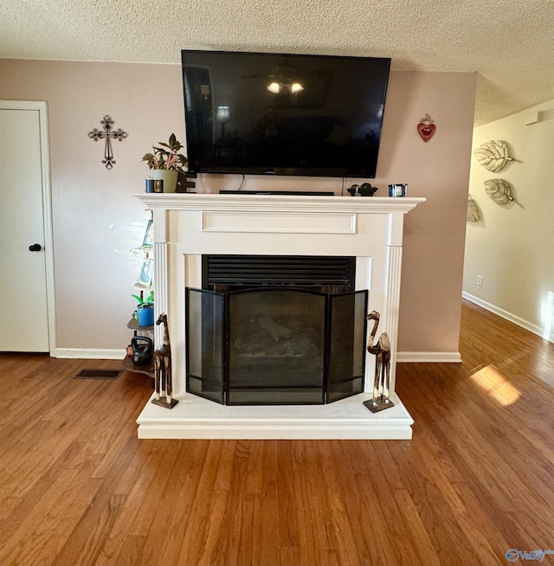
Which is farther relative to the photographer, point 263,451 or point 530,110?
point 530,110

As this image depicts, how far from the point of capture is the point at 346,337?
2.34 metres

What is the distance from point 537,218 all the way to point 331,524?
3.81 m

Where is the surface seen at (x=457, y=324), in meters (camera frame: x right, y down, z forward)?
(1.44, 0.33, 3.17)

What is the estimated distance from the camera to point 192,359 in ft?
7.73

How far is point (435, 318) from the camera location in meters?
3.14

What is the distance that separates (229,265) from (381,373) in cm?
107

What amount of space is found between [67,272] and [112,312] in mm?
459

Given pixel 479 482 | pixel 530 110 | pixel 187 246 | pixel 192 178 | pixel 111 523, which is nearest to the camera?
pixel 111 523

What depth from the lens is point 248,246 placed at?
2.28 m

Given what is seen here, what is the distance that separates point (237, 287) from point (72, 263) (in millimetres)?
1551

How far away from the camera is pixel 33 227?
302 cm

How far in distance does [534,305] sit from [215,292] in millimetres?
3480

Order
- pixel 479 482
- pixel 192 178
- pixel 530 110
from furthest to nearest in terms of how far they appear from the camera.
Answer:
pixel 530 110, pixel 192 178, pixel 479 482

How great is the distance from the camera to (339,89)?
2.51 m

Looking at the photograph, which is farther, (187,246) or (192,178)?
(192,178)

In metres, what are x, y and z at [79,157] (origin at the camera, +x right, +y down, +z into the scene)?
(-1.46, -0.93, 2.92)

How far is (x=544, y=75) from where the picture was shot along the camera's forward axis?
2.95 meters

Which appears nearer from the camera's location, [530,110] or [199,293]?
[199,293]

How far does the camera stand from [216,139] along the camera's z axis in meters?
2.60

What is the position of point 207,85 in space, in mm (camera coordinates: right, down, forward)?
(-440, -1249, 2502)

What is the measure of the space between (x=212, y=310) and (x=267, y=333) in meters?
0.35

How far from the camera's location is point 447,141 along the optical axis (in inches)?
116
